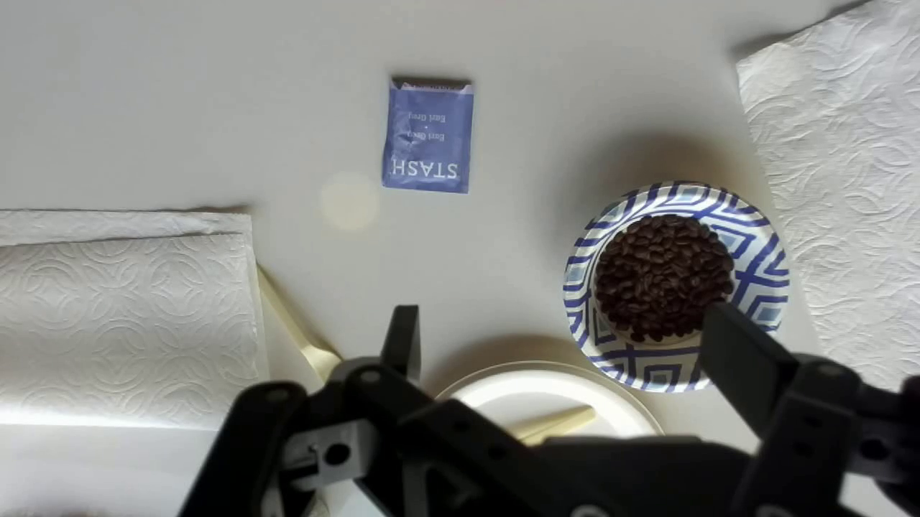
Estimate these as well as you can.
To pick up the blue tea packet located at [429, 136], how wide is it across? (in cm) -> 6.2 cm
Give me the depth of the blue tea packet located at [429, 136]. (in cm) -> 38.6 cm
